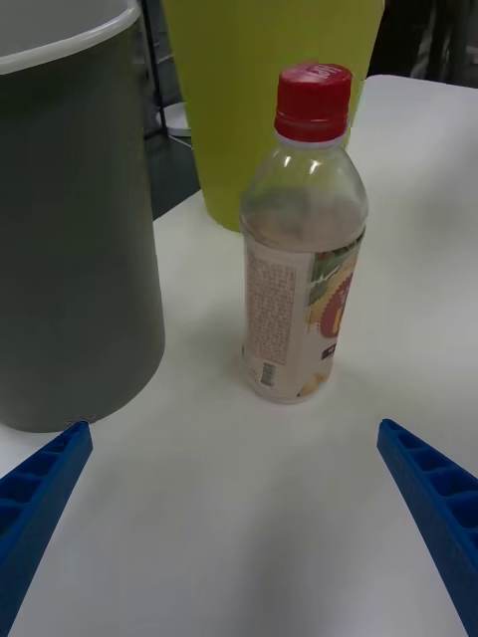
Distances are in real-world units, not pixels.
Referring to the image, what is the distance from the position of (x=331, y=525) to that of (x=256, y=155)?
31.0cm

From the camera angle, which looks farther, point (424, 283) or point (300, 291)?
point (424, 283)

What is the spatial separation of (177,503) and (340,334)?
188 millimetres

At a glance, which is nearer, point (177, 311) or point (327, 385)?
point (327, 385)

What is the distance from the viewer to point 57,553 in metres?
0.234

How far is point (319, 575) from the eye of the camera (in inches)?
8.69

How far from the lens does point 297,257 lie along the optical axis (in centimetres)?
19.2

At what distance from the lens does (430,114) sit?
0.659 m

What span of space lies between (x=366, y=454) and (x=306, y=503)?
0.055 meters

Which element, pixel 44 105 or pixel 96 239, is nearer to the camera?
pixel 44 105

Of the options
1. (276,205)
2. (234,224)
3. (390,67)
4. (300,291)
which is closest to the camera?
(276,205)

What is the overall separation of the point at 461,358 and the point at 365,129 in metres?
0.462

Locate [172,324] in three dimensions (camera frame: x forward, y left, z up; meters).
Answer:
(0.355, 0.059, -0.004)

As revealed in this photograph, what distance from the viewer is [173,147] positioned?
7.335ft

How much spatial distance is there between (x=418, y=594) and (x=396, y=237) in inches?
13.22

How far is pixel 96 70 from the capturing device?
15.1 cm

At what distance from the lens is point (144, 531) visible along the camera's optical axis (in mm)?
240

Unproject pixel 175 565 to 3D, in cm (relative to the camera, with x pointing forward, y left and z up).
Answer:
(22.7, 3.6, -14.4)

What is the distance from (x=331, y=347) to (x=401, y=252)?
0.208m

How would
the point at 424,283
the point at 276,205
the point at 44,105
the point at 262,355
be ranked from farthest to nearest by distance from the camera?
the point at 424,283
the point at 262,355
the point at 276,205
the point at 44,105

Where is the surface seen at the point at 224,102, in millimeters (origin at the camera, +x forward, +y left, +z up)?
(336, 11, 189)

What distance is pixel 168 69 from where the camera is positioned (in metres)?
2.626

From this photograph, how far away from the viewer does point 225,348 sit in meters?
0.335
